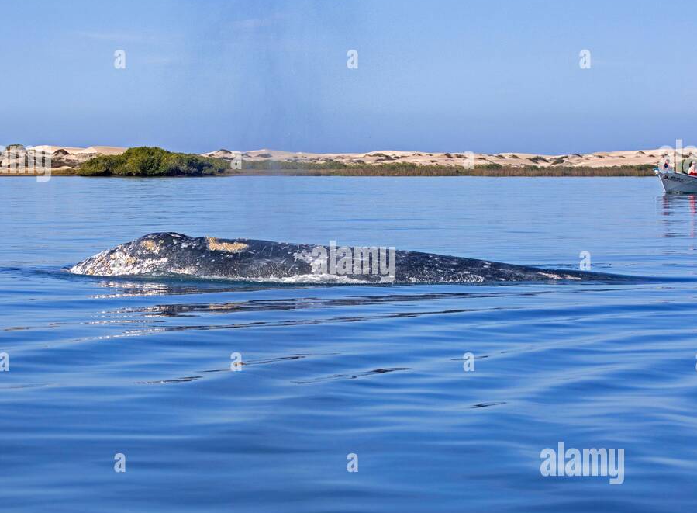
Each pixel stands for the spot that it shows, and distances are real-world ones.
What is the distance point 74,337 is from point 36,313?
2.47 metres

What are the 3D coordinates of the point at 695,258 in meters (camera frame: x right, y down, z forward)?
(8.29, 0.04, 25.65)

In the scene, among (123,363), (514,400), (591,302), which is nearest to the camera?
(514,400)

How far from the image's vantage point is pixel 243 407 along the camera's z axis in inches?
362

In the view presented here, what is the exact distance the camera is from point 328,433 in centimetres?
831

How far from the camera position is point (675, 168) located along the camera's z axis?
75.9 meters

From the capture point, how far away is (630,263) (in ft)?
78.8

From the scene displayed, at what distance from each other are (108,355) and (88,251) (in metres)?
14.2

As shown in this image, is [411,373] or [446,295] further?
[446,295]

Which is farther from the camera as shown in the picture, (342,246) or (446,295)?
(342,246)

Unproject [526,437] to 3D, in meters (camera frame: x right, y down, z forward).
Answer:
(1.35, 1.37, 8.13)

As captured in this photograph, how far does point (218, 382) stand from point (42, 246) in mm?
18056

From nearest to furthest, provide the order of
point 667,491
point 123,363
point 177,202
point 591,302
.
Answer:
1. point 667,491
2. point 123,363
3. point 591,302
4. point 177,202

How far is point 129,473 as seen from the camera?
717cm

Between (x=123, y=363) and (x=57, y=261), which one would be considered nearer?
(x=123, y=363)

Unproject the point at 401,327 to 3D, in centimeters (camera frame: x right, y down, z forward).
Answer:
(70, 92, 1399)

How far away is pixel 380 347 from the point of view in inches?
487

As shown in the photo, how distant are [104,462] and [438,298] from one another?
999cm

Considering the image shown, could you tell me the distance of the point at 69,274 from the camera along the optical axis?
64.7 ft

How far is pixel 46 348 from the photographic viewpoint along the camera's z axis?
12.2 meters

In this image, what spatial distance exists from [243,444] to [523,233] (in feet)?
87.4

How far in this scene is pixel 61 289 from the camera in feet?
58.0

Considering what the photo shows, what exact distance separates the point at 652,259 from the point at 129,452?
19437 millimetres
